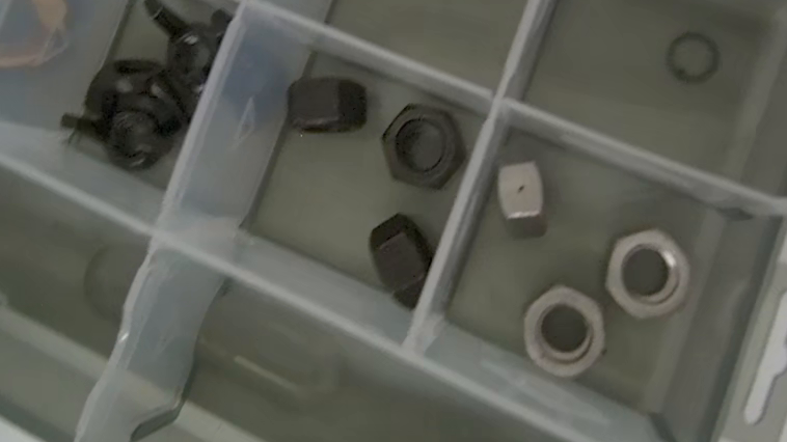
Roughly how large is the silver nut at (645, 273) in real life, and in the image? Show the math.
Real span ≈ 2.4 cm
Edge pixels: (607, 273), (688, 273)
Span in the image = 688 − 607 = 81 px
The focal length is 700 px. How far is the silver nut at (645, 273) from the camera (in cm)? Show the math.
Depth = focal length × real span ÷ span in the image = 700 × 2.4 ÷ 81 = 20.7 cm
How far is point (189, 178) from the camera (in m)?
0.19
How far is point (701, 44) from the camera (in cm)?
22.3
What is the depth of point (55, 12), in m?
0.23
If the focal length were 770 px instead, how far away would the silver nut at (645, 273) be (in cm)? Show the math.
Depth = focal length × real span ÷ span in the image = 770 × 2.4 ÷ 81 = 22.8 cm
